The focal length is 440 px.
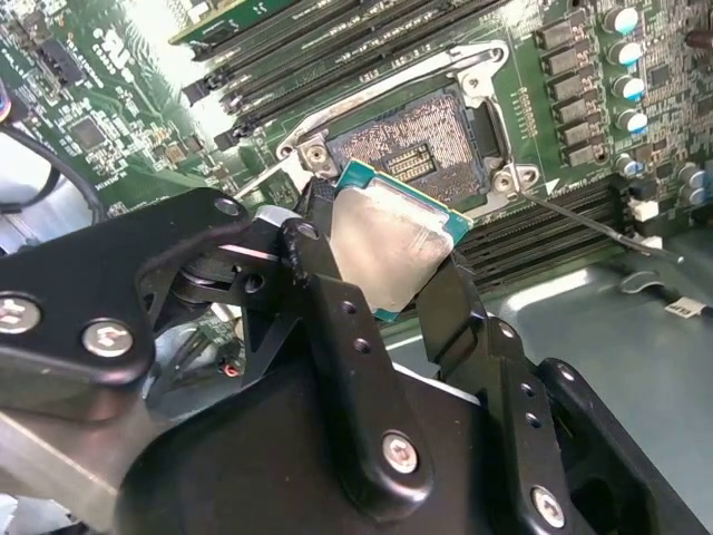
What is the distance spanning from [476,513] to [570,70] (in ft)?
0.564

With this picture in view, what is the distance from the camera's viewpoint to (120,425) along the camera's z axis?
0.196ft

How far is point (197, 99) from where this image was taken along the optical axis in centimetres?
16.6

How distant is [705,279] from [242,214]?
0.672 ft

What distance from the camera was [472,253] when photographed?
0.720 ft

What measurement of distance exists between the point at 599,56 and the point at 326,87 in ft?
0.358

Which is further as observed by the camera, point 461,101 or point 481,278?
point 481,278

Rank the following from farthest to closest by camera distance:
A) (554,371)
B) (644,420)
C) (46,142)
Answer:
(46,142), (644,420), (554,371)

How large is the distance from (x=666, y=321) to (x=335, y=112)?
0.169 m

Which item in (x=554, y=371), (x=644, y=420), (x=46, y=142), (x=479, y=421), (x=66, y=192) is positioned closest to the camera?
(x=479, y=421)

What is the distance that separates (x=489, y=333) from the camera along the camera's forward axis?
0.115 metres

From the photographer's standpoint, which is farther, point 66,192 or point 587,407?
point 66,192

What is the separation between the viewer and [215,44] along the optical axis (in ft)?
0.530

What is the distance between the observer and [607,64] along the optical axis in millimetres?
175

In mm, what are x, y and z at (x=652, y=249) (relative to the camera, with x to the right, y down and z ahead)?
(137, -8, 201)

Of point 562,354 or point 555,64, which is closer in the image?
point 555,64

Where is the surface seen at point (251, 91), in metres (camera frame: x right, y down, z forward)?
(-0.041, -0.070, 0.177)

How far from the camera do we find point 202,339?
0.268 m

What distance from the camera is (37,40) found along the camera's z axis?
0.169 m

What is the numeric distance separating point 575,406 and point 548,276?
139 millimetres

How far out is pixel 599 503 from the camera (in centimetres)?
9.1

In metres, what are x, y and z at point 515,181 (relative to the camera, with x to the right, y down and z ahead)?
(0.072, -0.038, 0.197)
